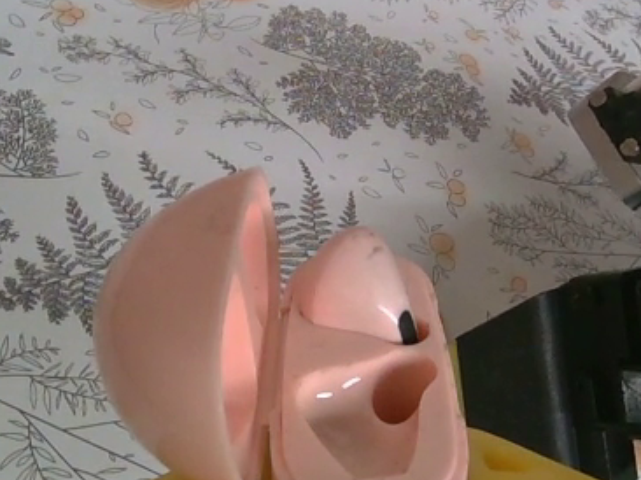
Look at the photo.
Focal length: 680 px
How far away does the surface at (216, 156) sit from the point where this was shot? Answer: 31.2 cm, roughly.
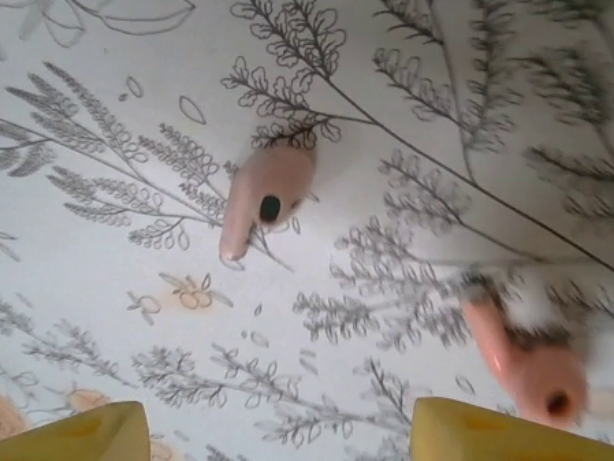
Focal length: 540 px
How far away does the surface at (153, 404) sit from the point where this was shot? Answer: 16.3 cm, roughly.
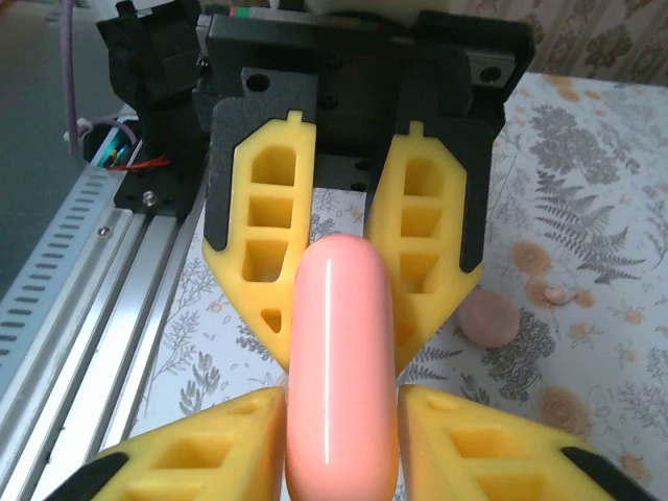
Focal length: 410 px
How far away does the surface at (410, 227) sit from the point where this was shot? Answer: 10.9 cm, roughly.
